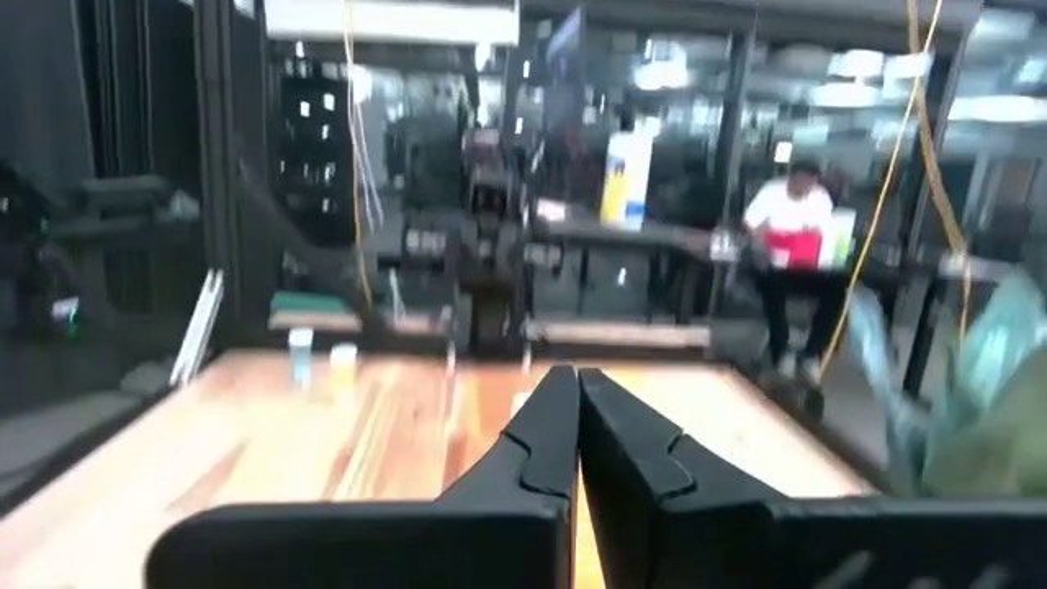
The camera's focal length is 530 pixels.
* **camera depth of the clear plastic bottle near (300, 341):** 63.8 centimetres
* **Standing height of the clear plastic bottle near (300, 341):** 5.5 centimetres
